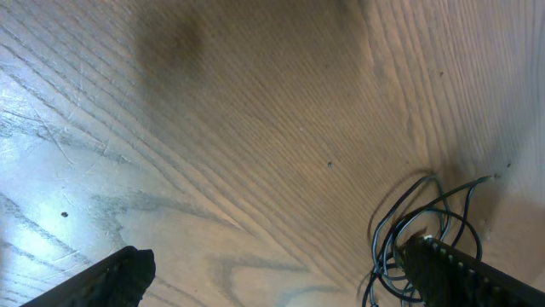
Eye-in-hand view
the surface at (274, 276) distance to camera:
283 millimeters.
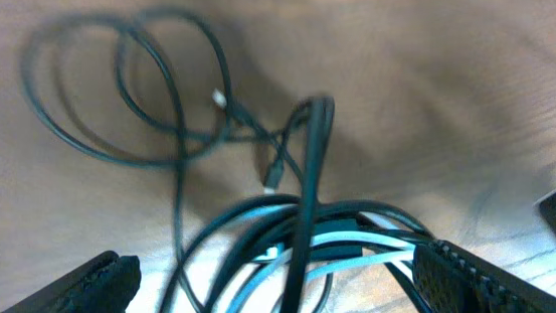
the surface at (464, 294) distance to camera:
78 millimeters.
